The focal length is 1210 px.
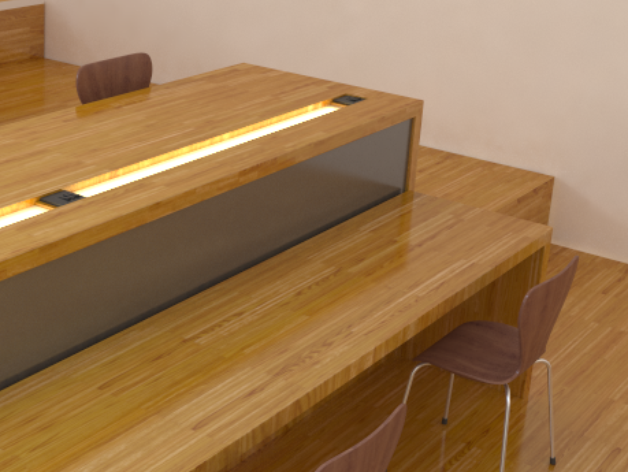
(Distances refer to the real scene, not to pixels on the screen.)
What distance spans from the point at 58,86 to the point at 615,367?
3354 mm

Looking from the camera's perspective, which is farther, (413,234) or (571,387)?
(571,387)

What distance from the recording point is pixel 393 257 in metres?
3.65

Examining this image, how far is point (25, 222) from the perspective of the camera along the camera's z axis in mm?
2814

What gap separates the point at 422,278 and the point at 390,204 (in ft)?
2.07

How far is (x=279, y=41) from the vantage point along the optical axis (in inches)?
242

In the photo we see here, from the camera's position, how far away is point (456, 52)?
565 centimetres

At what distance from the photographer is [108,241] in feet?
9.57

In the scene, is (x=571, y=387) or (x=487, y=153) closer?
(x=571, y=387)

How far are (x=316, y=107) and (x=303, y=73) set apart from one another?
2.08 meters

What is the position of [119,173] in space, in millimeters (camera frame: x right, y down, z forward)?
(-525, -170, 3250)

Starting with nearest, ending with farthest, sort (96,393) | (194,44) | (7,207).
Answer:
(96,393), (7,207), (194,44)

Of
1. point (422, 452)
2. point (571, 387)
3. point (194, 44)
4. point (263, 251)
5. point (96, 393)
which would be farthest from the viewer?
point (194, 44)

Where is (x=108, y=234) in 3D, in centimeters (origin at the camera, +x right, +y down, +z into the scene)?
(-49, 0, 289)

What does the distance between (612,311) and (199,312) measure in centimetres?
232

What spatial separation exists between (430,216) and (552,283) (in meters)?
0.73

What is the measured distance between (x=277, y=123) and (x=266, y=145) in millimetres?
330

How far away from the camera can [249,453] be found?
369 cm

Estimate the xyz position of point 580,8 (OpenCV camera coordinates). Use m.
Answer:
(1.14, -0.98, 5.29)

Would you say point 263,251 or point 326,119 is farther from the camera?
point 326,119

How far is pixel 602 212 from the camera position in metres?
5.49

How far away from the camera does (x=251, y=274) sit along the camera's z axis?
11.3 ft

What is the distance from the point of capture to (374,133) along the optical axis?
3.97 metres
